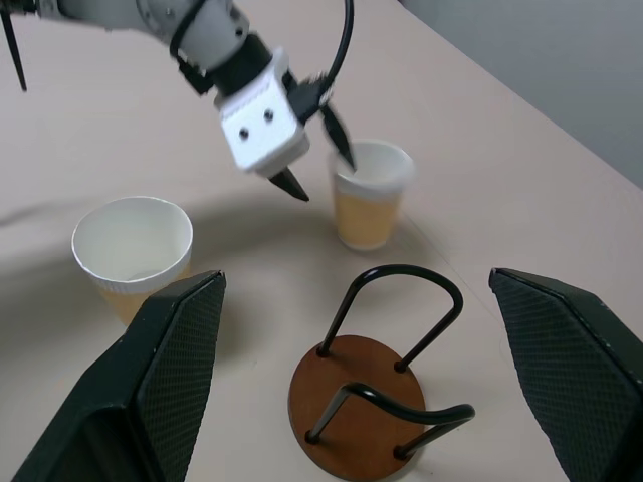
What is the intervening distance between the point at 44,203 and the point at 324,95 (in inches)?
11.62

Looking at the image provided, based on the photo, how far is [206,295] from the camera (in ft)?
0.291

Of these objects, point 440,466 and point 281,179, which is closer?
point 440,466

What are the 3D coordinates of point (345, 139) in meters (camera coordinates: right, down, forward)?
(0.023, -0.084, 0.326)

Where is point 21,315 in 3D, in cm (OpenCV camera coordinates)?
(-23.1, 5.8, 30.8)

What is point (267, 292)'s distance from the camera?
0.351m

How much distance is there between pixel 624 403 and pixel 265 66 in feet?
0.910

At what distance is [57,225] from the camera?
364mm

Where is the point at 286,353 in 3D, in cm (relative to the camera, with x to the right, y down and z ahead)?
(-2.4, 9.0, 31.9)

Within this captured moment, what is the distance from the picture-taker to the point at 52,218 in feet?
1.206

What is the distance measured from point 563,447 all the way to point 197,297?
7.6 centimetres

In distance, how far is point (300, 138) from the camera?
248 millimetres

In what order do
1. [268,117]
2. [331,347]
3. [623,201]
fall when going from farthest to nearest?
[623,201], [331,347], [268,117]

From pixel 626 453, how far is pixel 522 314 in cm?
3.1

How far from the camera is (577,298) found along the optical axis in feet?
0.249

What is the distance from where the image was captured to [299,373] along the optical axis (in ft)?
0.995

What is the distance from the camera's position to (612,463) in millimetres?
63

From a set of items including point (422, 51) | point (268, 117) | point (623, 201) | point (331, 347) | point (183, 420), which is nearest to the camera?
point (183, 420)

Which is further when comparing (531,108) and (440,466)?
(531,108)

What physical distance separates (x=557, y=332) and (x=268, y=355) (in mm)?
264

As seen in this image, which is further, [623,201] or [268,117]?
[623,201]

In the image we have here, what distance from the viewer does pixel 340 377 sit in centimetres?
30.5

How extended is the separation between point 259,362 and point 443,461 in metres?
0.152
